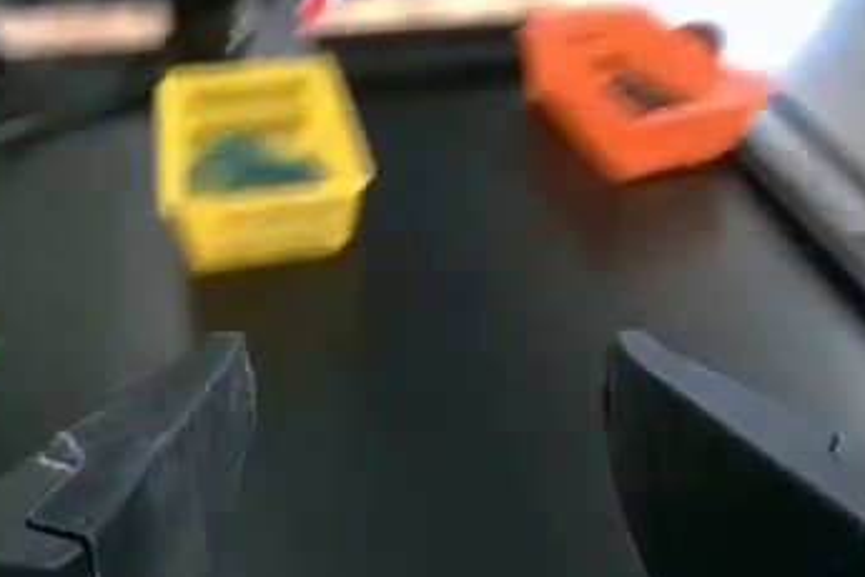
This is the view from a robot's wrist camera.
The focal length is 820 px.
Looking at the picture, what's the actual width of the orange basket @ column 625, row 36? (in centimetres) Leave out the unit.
17.4
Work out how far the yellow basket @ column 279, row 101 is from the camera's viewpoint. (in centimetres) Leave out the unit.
58.5
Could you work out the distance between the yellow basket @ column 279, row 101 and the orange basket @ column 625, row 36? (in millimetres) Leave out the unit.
285
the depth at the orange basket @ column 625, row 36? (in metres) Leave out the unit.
0.652
